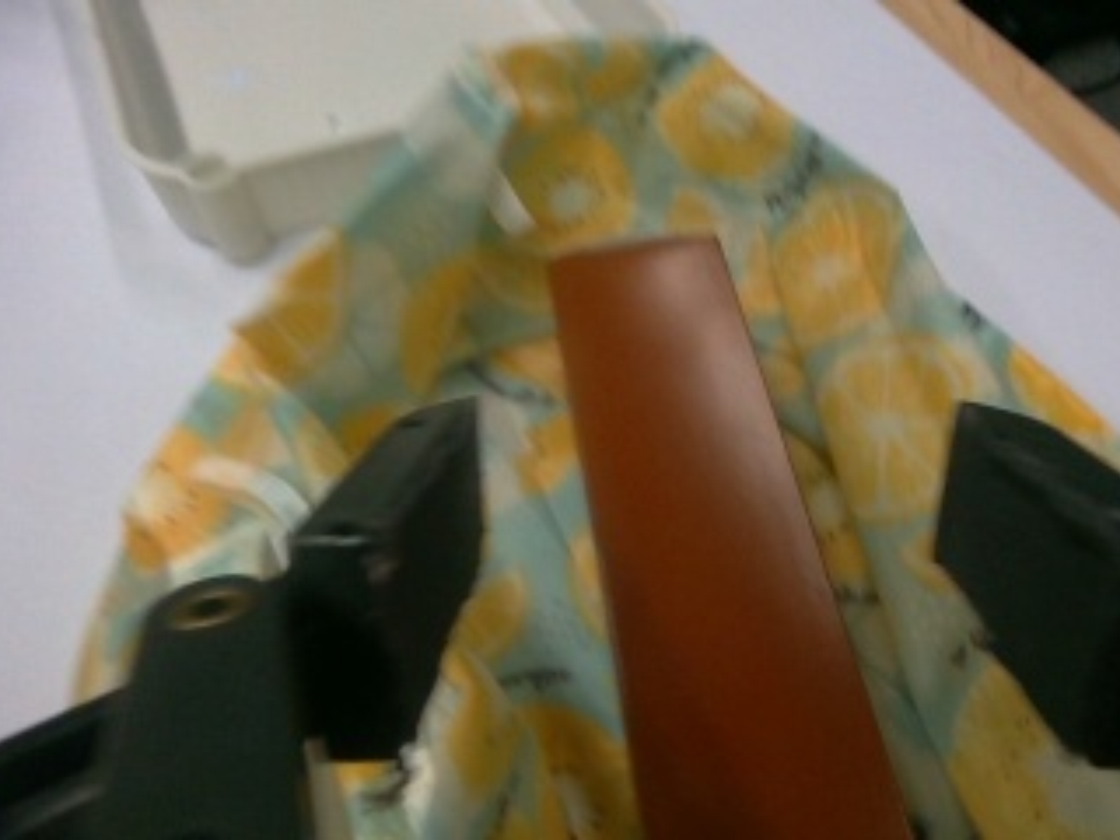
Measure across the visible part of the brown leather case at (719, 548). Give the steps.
True span ≈ 4.6 cm
Edge pixels: (602, 569), (809, 533)
Span in pixels = √((809 - 602)² + (569 - 533)²) = 210 px
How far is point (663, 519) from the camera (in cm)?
16.8
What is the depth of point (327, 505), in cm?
7.4
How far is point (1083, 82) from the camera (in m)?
1.509
